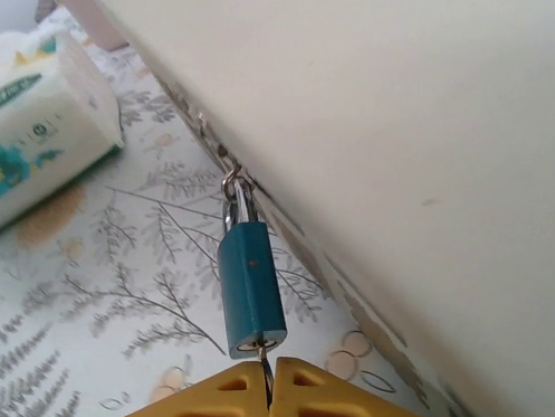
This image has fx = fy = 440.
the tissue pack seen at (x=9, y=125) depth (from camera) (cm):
22
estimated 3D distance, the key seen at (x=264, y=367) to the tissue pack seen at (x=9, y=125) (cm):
21
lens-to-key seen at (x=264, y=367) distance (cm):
9
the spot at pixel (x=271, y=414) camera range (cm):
7
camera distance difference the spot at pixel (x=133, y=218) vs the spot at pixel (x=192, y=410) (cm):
14
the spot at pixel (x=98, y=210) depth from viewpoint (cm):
23
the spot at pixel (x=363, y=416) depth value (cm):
7
